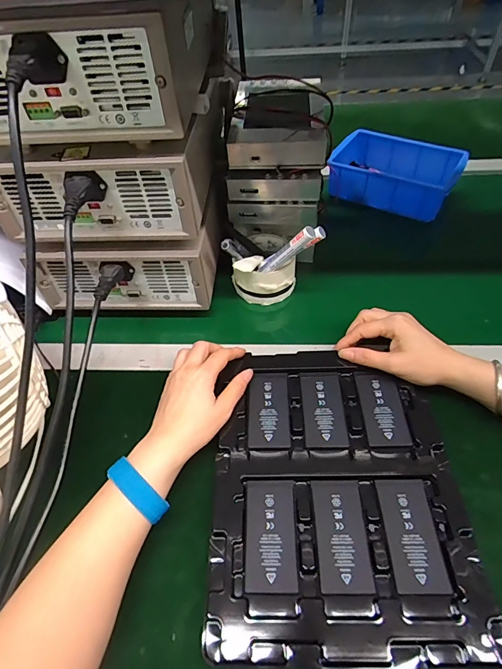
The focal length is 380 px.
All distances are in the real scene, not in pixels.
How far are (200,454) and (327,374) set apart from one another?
0.529 ft

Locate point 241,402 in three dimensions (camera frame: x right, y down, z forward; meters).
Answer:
(-0.010, 0.072, 0.406)

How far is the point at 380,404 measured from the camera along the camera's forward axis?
401mm

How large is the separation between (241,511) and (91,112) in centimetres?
36.9

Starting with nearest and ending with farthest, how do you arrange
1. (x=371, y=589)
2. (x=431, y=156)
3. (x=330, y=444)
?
(x=371, y=589)
(x=330, y=444)
(x=431, y=156)

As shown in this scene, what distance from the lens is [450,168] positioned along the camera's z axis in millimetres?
616

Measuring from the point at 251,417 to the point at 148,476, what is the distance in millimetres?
120

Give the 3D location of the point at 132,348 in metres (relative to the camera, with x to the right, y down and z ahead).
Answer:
(-0.147, 0.017, 0.476)

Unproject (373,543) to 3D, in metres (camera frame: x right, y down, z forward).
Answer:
(0.103, 0.175, 0.322)

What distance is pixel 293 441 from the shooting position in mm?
383

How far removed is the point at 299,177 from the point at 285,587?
436 mm

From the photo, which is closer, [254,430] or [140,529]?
[140,529]

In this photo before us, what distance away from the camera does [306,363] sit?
1.439ft

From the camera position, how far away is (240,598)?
0.30 m

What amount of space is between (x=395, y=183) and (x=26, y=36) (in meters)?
0.48

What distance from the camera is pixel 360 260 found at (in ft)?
2.21

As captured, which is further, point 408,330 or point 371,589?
point 408,330

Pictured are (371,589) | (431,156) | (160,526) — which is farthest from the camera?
(431,156)

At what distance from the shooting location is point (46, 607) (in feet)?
0.85

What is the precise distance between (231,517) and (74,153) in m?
0.37

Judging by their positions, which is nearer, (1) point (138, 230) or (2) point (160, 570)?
(2) point (160, 570)

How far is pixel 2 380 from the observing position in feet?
0.94

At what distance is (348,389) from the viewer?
0.41m
